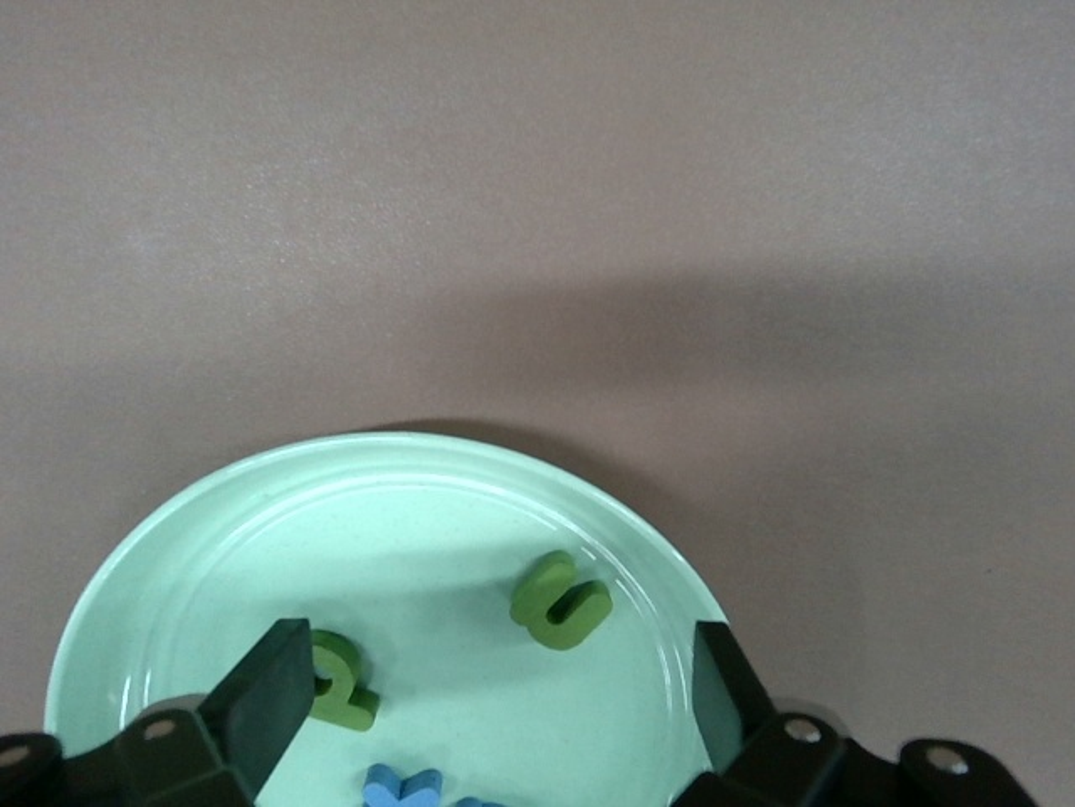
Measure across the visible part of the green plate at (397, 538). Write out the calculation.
True span ~ 17.2 cm
Edges: (71, 619), (723, 619)
Apparent span = 723 - 71 = 652 px
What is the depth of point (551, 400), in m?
0.189
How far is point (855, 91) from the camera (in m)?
0.173
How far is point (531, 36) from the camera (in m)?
0.169
